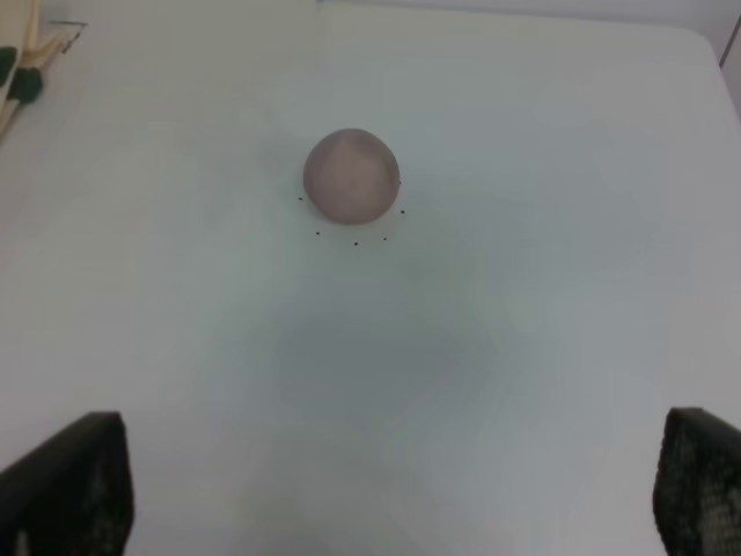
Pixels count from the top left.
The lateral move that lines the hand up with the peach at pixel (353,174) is 1.3 centimetres left.
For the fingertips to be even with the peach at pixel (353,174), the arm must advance 36.0 centimetres.
